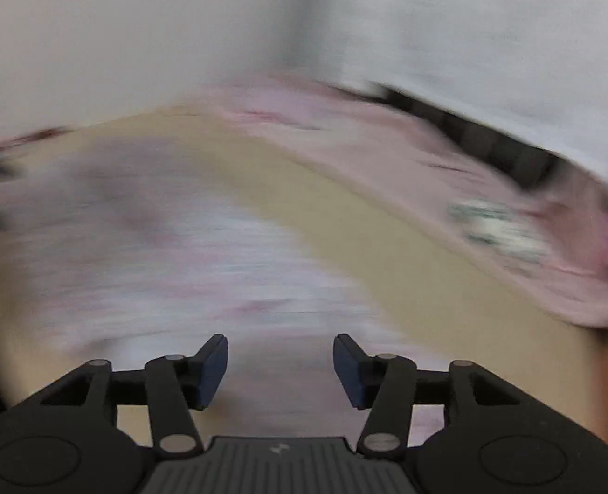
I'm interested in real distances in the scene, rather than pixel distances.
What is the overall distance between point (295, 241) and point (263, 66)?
24.09 inches

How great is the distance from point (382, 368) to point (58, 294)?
265 mm

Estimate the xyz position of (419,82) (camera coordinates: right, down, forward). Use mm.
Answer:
(241, -338, 641)

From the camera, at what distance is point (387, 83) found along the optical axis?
26.50 inches

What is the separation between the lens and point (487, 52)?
0.54 metres

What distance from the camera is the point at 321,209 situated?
0.44m

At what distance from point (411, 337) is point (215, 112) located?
0.52 metres

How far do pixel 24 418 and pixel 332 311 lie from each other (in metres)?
0.28

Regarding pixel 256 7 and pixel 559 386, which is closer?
pixel 559 386

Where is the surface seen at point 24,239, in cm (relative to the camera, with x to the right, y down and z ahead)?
(-27.6, -1.1, 26.7)

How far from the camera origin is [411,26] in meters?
0.59

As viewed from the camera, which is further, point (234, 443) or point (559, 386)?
point (559, 386)

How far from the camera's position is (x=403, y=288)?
36.2 cm

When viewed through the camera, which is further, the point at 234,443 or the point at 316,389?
the point at 316,389

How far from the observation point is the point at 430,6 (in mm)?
547

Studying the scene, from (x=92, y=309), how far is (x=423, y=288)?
327mm

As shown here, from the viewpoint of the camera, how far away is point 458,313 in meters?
0.36

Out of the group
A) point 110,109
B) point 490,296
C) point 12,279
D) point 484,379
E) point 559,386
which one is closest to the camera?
point 484,379

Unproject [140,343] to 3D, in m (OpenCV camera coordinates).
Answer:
(-0.117, 0.069, 0.226)

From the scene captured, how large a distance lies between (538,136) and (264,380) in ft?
2.00

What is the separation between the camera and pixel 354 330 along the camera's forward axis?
30.0 centimetres

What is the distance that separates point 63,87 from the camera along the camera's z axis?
41.9cm

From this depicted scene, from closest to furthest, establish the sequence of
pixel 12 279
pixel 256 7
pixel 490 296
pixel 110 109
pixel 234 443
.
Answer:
1. pixel 234 443
2. pixel 12 279
3. pixel 490 296
4. pixel 110 109
5. pixel 256 7
